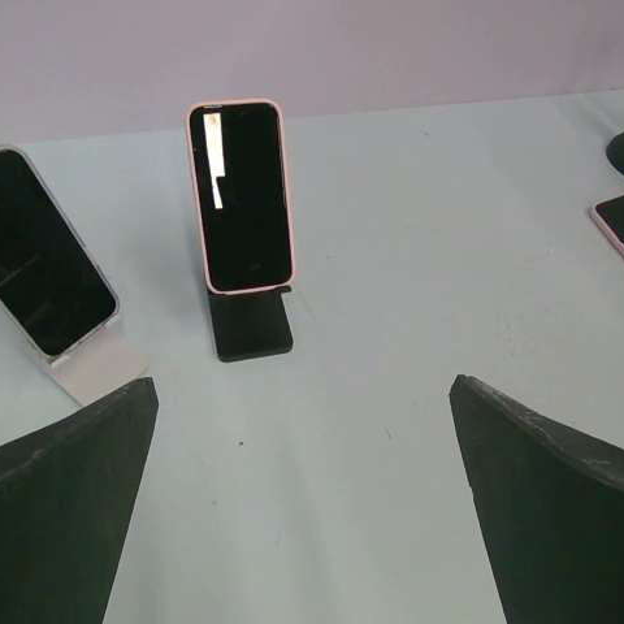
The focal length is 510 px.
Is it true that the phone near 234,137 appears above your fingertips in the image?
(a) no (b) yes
b
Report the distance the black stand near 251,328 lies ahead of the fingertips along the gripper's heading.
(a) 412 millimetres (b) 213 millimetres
b
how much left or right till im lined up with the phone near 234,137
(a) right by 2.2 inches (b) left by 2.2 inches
b
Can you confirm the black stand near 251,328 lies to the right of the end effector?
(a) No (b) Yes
a
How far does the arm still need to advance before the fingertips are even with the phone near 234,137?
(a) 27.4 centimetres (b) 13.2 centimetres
a
